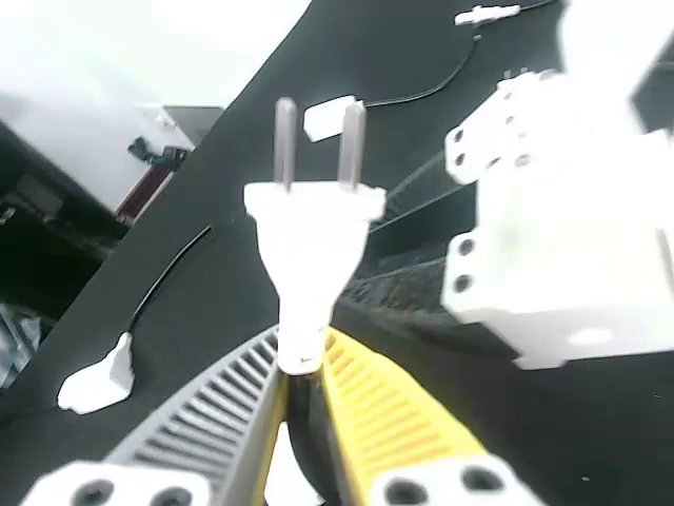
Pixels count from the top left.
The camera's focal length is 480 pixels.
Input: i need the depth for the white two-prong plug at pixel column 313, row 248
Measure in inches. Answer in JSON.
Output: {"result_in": 4.4}
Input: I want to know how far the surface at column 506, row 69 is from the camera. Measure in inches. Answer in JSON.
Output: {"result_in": 16.6}
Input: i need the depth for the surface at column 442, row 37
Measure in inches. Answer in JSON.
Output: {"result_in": 19.1}
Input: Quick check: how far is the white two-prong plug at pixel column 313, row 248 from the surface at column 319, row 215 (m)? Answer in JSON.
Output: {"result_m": 0.008}
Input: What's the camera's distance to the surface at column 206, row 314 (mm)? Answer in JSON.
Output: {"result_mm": 402}
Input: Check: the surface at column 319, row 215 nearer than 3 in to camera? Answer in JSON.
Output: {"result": false}
